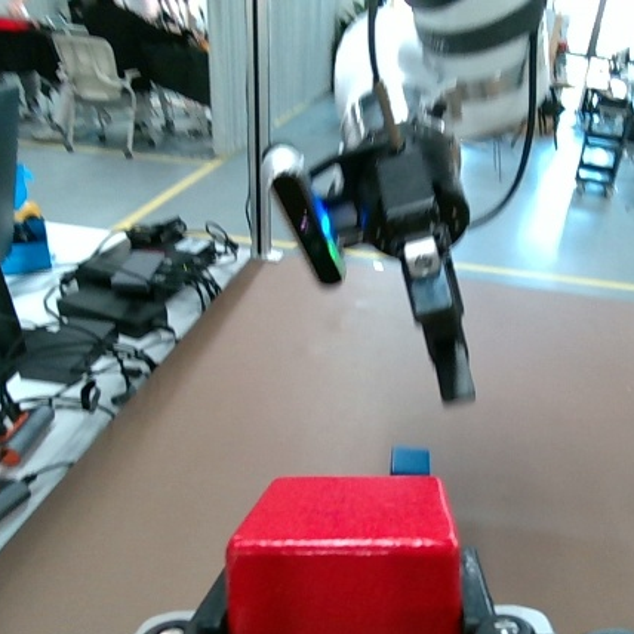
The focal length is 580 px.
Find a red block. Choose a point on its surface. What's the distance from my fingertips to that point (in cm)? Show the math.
Where the fingertips would meet: pixel (355, 579), depth ≈ 16.4 cm
Red block: pixel (342, 563), depth ≈ 11.9 cm
Ahead = object depth − fingertip depth = 11.9 − 16.4 = -4.5 cm
Right of the fingertips ≈ 0.0 cm
Down from the fingertips ≈ -2.0 cm
Total distance = √(ahead² + right² + down²) = √((-4.5)² + 0.0² + (-2.0)²) = 4.9 cm
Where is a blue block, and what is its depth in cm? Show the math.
Position in the image: (408, 462)
Edge pixels: (391, 461), (430, 461)
Apparent span = 430 − 391 = 39 px
Actual span ≈ 5.2 cm
Depth = focal length × actual span / apparent span = 580 × 5.2 / 39 = 77.3 cm
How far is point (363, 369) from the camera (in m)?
1.018
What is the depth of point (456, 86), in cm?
44.2
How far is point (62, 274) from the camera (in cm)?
123.2
